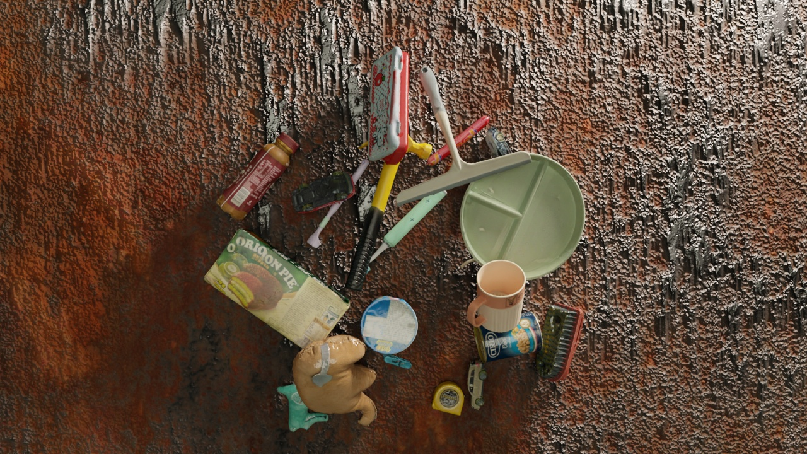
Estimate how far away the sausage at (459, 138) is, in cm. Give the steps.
Edge pixels: (427, 164), (489, 117)
True size parallel to the image plane ≈ 14.6 cm
Size in the image = √((489 - 427)² + (164 - 117)²) = 78 px
Focal length ≈ 580 px
Distance = focal length · true size / size in the image = 580 · 14.6 / 78 = 108.6 cm
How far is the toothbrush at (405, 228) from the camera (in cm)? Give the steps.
Edge pixels: (370, 263), (443, 190)
True size parallel to the image plane ≈ 19.0 cm
Size in the image = √((443 - 370)² + (263 - 190)²) = 103 px
Distance = focal length · true size / size in the image = 580 · 19.0 / 103 = 107.0 cm
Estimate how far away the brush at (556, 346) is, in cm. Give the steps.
Edge pixels: (568, 306), (546, 379)
True size parallel to the image plane ≈ 14.2 cm
Size in the image = √((568 - 546)² + (379 - 306)²) = 76 px
Distance = focal length · true size / size in the image = 580 · 14.2 / 76 = 108.4 cm
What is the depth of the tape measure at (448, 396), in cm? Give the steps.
Edge pixels: (452, 382), (445, 412)
True size parallel to the image plane ≈ 5.8 cm
Size in the image = √((452 - 445)² + (412 - 382)²) = 31 px
Distance = focal length · true size / size in the image = 580 · 5.8 / 31 = 108.5 cm
